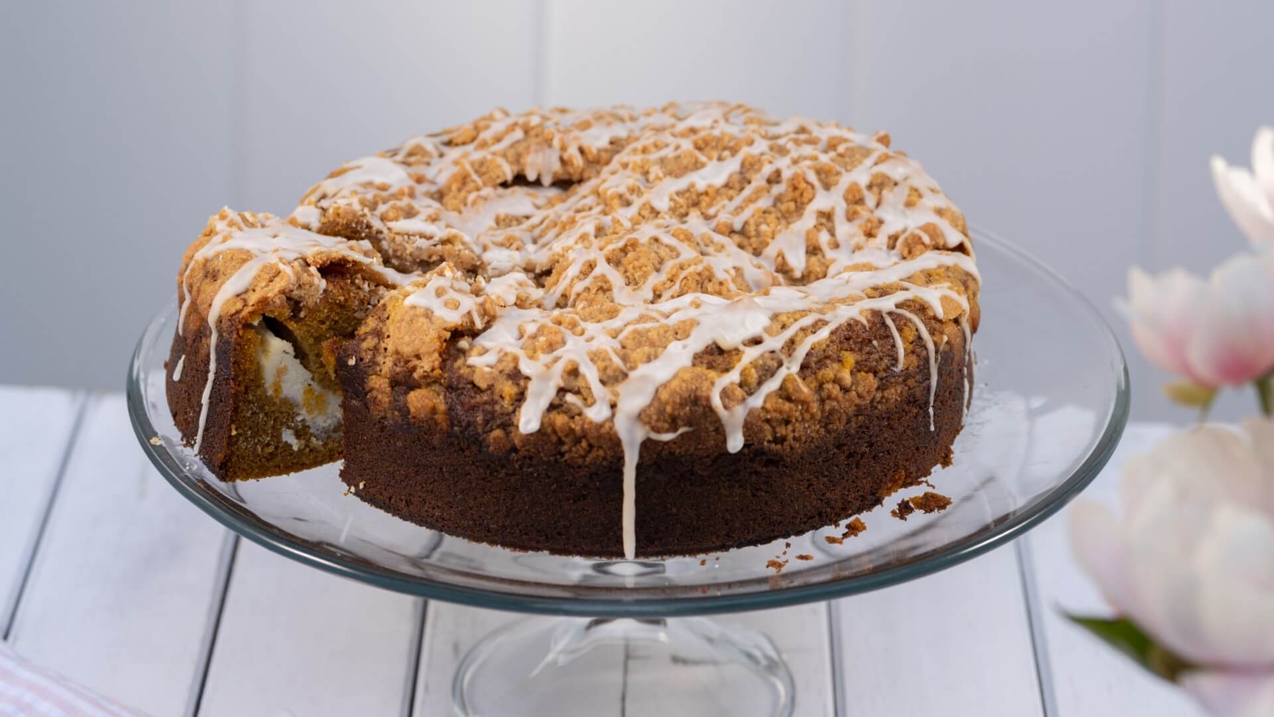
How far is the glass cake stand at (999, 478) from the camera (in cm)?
97.3
